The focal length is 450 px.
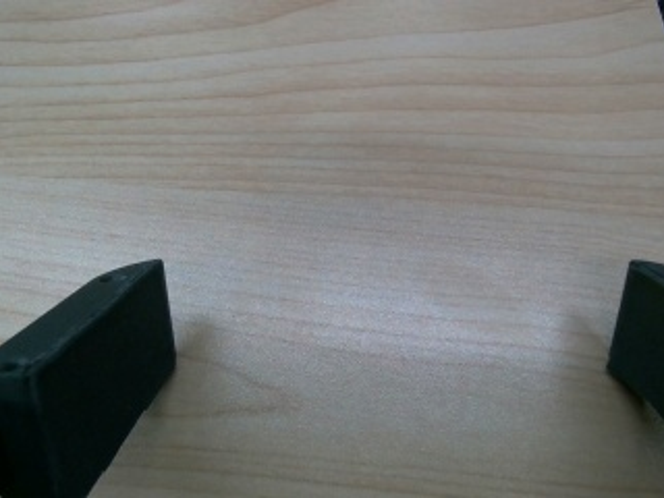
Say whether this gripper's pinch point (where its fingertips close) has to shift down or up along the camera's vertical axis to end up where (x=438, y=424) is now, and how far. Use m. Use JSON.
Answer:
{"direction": "down", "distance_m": 0.029}

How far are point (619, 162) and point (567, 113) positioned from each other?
0.067ft

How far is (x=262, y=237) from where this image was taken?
0.366 ft

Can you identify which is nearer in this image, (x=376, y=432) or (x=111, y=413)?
(x=111, y=413)

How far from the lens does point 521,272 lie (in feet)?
0.34

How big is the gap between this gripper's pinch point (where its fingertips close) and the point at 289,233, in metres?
0.03

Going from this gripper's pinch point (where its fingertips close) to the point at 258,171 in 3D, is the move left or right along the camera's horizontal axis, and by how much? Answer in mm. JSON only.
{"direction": "left", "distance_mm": 34}

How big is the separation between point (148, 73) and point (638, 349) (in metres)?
0.14

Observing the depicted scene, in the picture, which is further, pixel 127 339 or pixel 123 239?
pixel 123 239

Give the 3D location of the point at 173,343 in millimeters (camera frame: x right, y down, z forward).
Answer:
(-33, 19, 95)

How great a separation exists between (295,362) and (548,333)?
0.185 ft

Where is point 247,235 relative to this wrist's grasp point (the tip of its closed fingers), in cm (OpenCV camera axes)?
(-3.5, -1.0, 0.0)

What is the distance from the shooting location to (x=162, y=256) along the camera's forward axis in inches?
4.36

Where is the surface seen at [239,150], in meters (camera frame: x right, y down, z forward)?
(-0.025, -0.027, 0.124)

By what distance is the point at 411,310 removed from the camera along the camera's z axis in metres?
0.10

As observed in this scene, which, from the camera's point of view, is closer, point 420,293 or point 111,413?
point 111,413

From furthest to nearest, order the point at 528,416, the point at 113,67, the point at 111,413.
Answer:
the point at 113,67
the point at 528,416
the point at 111,413

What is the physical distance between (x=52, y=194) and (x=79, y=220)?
0.48 inches

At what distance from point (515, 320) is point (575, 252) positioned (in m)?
0.02

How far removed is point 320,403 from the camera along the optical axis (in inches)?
3.70

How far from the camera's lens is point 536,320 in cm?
10.0

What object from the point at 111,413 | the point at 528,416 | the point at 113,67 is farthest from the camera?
the point at 113,67

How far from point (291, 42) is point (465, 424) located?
11.9 cm

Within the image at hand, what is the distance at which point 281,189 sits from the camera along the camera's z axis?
11.8cm

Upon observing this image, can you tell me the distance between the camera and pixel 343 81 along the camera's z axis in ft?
0.44

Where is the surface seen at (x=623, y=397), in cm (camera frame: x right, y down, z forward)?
(6.1, 3.1, 9.1)

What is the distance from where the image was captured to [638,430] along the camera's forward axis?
0.09 metres
